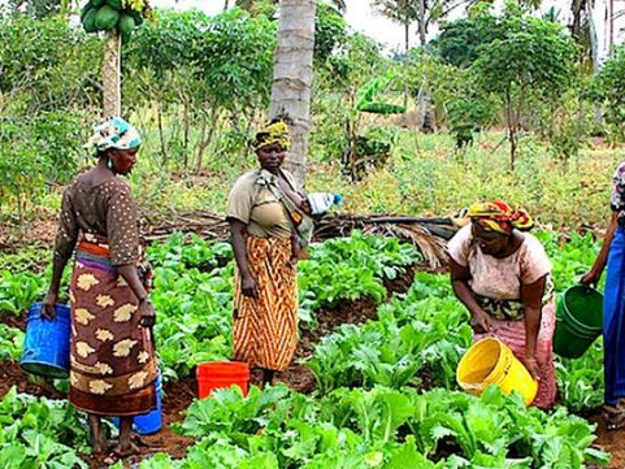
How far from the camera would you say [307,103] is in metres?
8.56

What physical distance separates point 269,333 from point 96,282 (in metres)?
1.52

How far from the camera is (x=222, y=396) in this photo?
14.7 ft

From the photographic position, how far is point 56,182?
13261 millimetres

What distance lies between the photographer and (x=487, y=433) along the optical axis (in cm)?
415

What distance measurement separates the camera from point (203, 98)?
16303 millimetres

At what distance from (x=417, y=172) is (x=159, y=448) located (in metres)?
9.26

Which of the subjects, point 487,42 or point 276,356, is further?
point 487,42

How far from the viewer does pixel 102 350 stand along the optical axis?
14.7 ft

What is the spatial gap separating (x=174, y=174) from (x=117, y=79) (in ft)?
18.4

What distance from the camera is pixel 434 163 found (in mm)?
15372

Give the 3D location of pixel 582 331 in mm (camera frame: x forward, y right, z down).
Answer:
(5553, 1484, 536)

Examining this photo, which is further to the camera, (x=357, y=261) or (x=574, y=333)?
(x=357, y=261)

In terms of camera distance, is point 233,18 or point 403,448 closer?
point 403,448

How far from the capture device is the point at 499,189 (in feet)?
43.5

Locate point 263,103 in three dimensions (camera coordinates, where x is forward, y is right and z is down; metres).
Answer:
(16.54, -0.82, -2.18)

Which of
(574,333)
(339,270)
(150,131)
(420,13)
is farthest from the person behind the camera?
(420,13)

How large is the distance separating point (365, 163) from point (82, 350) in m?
11.5

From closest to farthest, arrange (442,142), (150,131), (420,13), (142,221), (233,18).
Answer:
1. (142,221)
2. (233,18)
3. (150,131)
4. (442,142)
5. (420,13)

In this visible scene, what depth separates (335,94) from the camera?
17529 millimetres

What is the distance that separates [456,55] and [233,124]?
63.6 ft

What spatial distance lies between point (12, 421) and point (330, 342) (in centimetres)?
191

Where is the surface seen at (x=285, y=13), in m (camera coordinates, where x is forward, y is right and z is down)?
(8.41, -0.23, -1.86)
